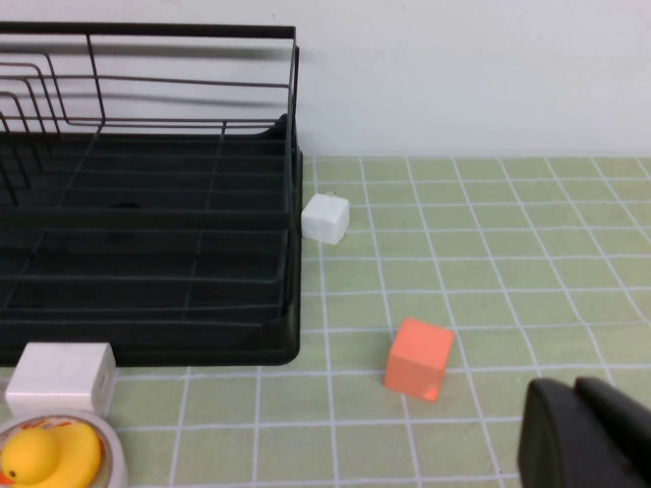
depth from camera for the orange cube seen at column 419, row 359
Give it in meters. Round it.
0.38 meters

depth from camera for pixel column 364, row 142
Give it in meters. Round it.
0.66 meters

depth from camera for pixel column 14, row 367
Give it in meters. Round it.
0.42 meters

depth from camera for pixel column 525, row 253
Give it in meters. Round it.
0.54 meters

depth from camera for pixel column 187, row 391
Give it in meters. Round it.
0.41 meters

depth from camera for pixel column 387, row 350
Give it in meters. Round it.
0.44 meters

